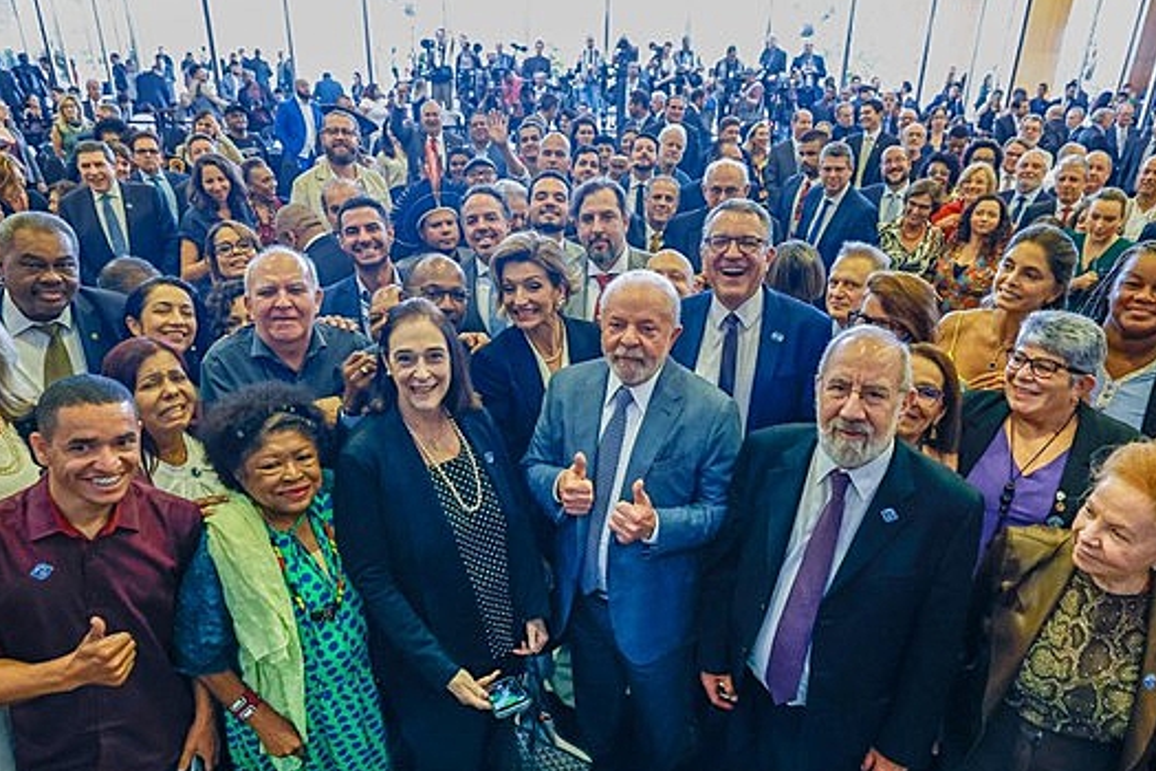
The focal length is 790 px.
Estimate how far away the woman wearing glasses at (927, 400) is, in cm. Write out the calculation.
Edge pixels: (933, 343), (926, 456)
Physical size ≈ 32.2 cm
Apparent size = √((933 - 926)² + (456 - 343)²) = 113 px
Depth = focal length × physical size / apparent size = 790 × 32.2 / 113 = 225.1 cm
